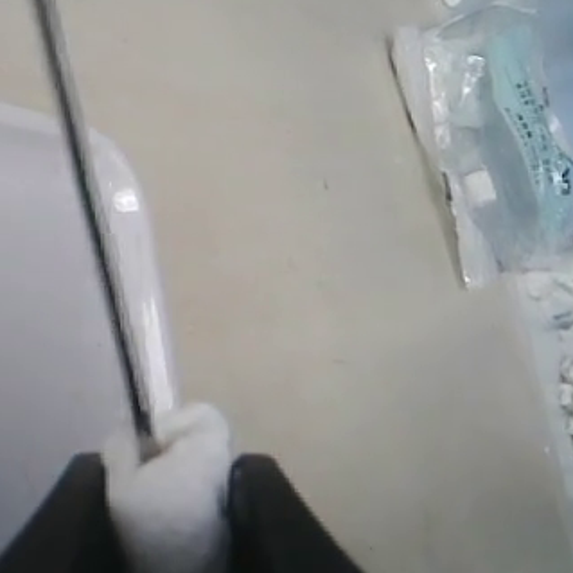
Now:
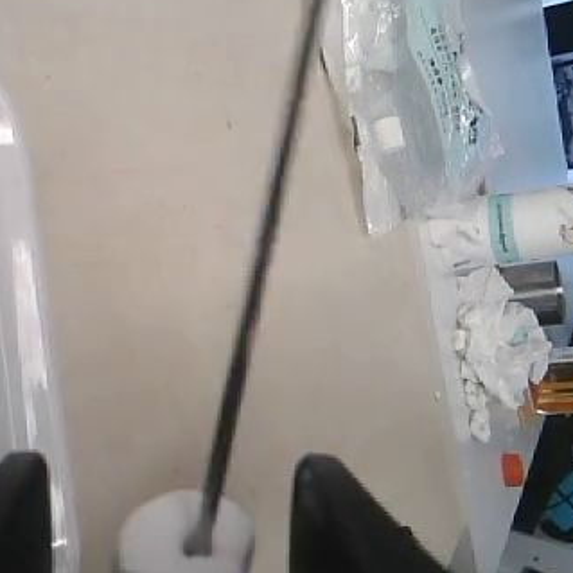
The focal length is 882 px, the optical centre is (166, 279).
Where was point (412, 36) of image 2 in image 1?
[497, 93]
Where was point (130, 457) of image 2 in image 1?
hidden
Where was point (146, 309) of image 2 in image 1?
[259, 366]
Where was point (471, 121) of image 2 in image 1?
[563, 173]
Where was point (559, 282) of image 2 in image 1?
out of view
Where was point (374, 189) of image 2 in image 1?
[469, 243]
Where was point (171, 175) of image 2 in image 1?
[276, 236]
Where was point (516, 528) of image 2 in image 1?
out of view
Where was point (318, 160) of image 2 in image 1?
[412, 217]
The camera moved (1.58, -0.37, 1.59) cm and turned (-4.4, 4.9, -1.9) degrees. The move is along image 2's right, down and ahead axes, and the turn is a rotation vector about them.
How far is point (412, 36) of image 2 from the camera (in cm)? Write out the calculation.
Same point in image 1: (497, 93)
Lens distortion: small
Corrected for the turn = (497, 93) rotated by (4.4, -4.9, 1.9) degrees = (426, 37)
Parallax in x = 426 - 412 = 14 px
Pixels from centre = 426 - 166 = 260 px
Depth = (focal length × move right - pixels from centre × move ahead) / parallax = (882 × 1.58 - 260 × 1.59) / 14 = (1393.56 - 413.4) / 14 = 980.16 / 14 = 70.0 cm
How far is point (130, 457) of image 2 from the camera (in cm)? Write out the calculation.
Same point in image 1: hidden, so can't triangulate
Depth by eye ≈ 35.7 cm
